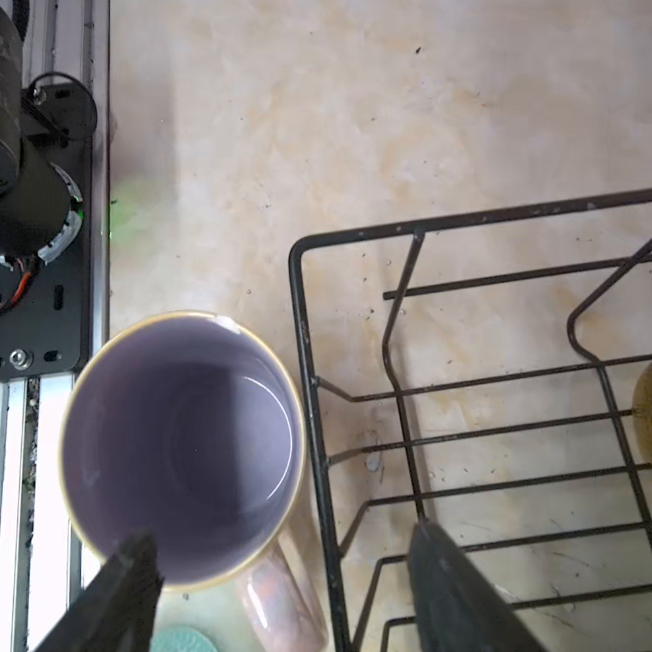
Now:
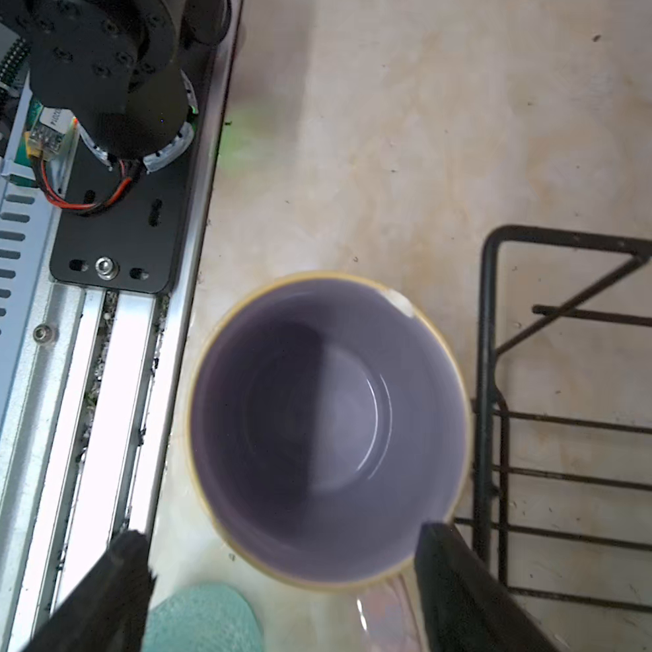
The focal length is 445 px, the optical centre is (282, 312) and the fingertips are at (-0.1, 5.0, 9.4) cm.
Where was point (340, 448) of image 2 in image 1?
[263, 465]
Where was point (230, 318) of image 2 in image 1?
[90, 375]
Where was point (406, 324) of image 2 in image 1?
[240, 339]
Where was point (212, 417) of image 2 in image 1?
[126, 470]
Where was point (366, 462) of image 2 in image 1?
[288, 471]
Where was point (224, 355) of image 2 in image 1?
[110, 409]
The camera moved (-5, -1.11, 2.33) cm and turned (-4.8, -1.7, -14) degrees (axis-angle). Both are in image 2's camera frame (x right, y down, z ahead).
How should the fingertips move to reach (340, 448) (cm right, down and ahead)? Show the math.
Same point in image 1: (263, 465)
Lens distortion: small
Corrected for the turn = (263, 465) rotated by (4.8, 1.7, 14) degrees = (245, 417)
Parallax in x = 245 - 340 = -95 px
Pixels from centre = 245 - 282 = -37 px
Depth = (focal length * move right - pixels from centre * move ahead) / parallax = (445 * (-5) - (-37) * 2.33) / (-95) = (-2225 - (-86.21)) / (-95) = -2138.79 / (-95) = 22.5 cm
Right of the camera ~ 2.9 cm
Down from the camera ~ 6.4 cm
From the fingertips = (right, down, depth) - fingertips = (2.9, 6.4, 22.5) - (-0.1, 5.0, 9.4) = (3.0, 1.4, 13.1) cm
Would closing now pinch that exact spot? no
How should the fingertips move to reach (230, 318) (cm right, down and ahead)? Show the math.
Same point in image 1: (90, 375)
Lens distortion: small
Corrected for the turn = (90, 375) rotated by (4.8, 1.7, 14) degrees = (101, 291)
Parallax in x = 101 - 230 = -129 px
Pixels from centre = 101 - 282 = -181 px
Depth = (focal length * move right - pixels from centre * move ahead) / parallax = (445 * (-5) - (-181) * 2.33) / (-129) = (-2225 - (-421.73)) / (-129) = -1803.27 / (-129) = 14.0 cm
Right of the camera = (x - centre x) * depth / focal length = (230 - 282) * 14.0 / 445 = -1.6 cm
Down from the camera = (y - centre y) * depth / focal length = (318 - 312) * 14.0 / 445 = 0.2 cm
From the fingertips = (right, down, depth) - fingertips = (-1.6, 0.2, 14.0) - (-0.1, 5.0, 9.4) = (-1.5, -4.8, 4.6) cm
Would closing now pinch that exact spot? no
